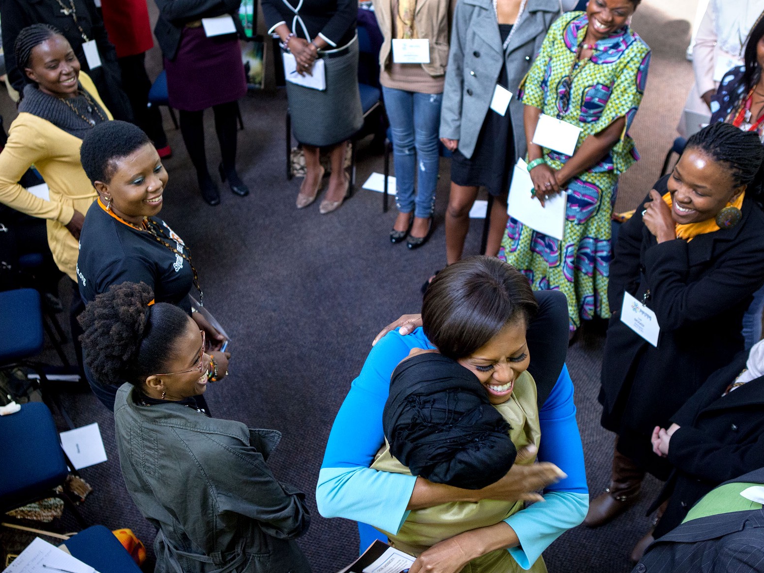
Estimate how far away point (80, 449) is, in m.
2.92
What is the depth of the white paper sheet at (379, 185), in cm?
467.6
